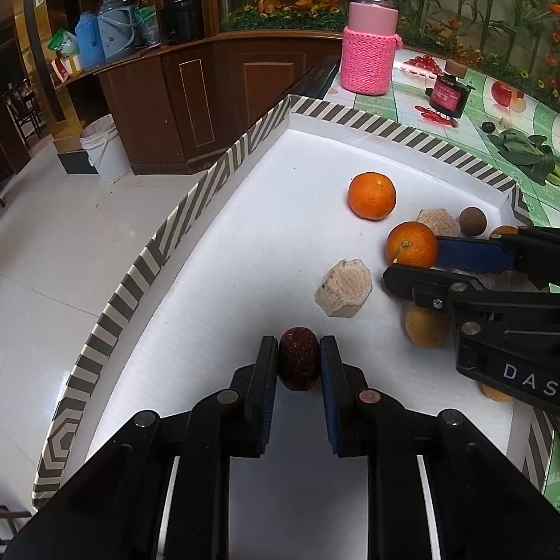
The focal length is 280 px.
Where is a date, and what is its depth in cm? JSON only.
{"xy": [298, 358], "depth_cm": 11.0}
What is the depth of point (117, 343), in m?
0.102
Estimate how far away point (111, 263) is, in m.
1.044
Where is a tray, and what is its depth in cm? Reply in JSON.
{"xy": [142, 266], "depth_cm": 10.7}
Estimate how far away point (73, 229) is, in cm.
114.9
